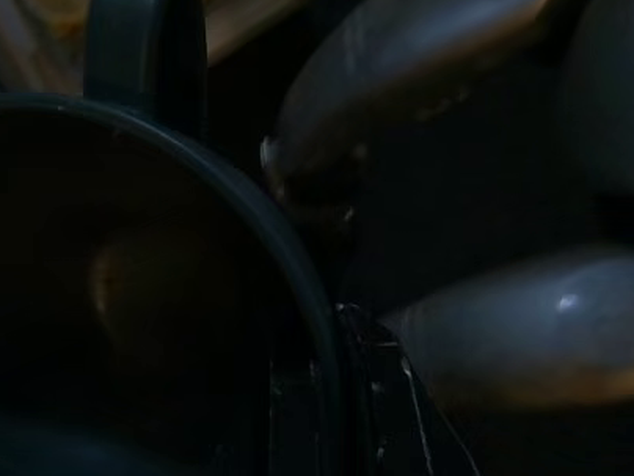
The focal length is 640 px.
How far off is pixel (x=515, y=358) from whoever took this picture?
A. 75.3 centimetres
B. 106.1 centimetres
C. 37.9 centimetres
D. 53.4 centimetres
C.
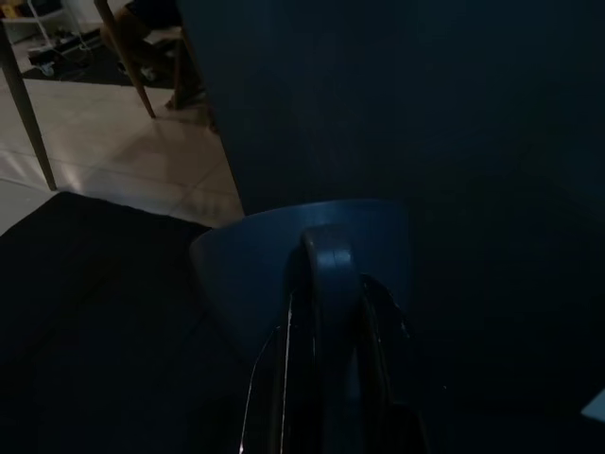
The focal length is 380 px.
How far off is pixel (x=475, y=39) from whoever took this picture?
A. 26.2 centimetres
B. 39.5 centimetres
A.
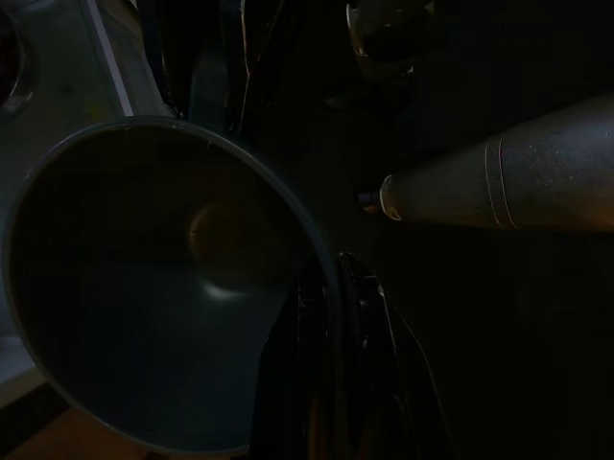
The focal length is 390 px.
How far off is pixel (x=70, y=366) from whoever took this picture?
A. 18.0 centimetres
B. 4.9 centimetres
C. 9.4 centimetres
C.
